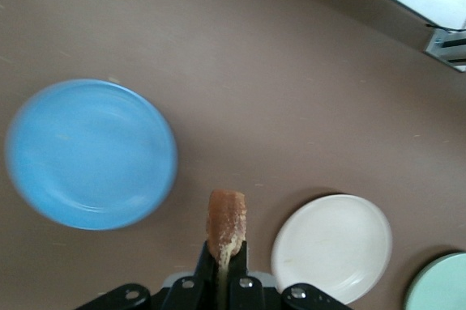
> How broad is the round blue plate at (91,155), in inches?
8.7 inches
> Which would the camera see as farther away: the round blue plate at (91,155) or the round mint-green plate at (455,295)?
the round mint-green plate
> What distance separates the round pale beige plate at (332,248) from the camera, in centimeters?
51.7 centimeters
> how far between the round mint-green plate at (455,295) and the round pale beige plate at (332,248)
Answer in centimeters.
27.9 centimeters
